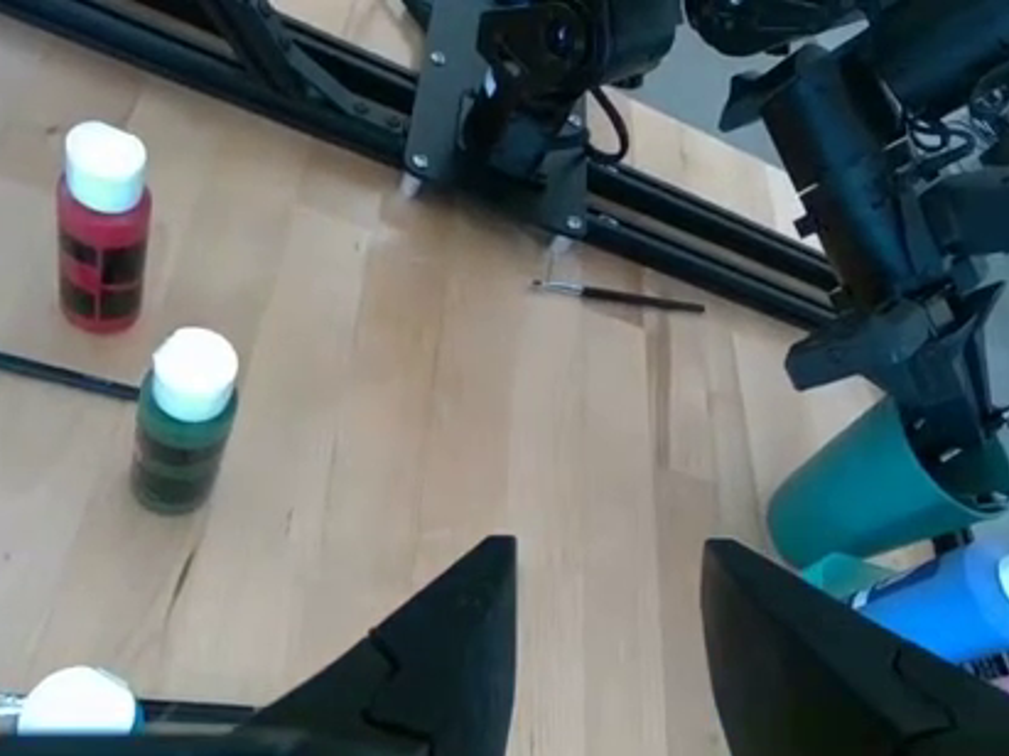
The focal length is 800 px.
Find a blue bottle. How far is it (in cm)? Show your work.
Position in the image: (966, 605)
Edges: (957, 550), (987, 653)
Span in the image = sqrt((987 - 957)^2 + (653 - 550)^2) = 107 px
Actual span ≈ 4.6 cm
Depth = focal length * actual span / span in the image = 800 * 4.6 / 107 = 34.4 cm
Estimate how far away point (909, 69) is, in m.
0.337
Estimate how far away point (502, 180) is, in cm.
50.6
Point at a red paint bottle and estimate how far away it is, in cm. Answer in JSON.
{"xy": [101, 195], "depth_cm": 30.1}
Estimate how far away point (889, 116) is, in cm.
35.7
